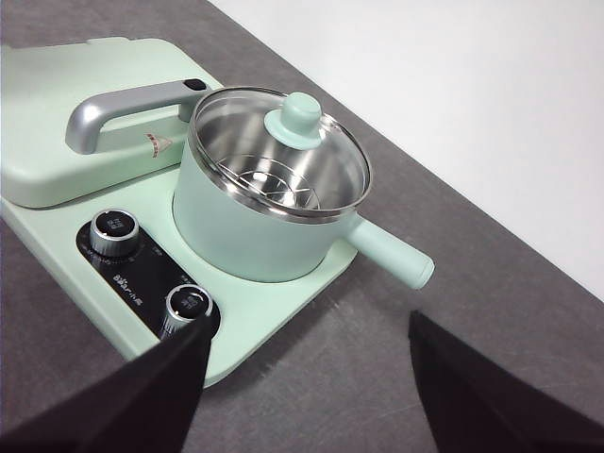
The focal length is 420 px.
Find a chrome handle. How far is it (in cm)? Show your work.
Pixel: (123, 109)
Edges: (65, 134), (207, 85)
Span in the image = sqrt((207 - 65)^2 + (134 - 85)^2) = 150 px
True span ≈ 13.0 cm
Depth = focal length * true span / span in the image = 420 * 13.0 / 150 = 36.4 cm
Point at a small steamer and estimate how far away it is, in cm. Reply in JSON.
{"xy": [249, 222], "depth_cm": 31.4}
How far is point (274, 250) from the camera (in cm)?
33.4
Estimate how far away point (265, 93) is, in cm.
38.8
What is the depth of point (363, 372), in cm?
40.9
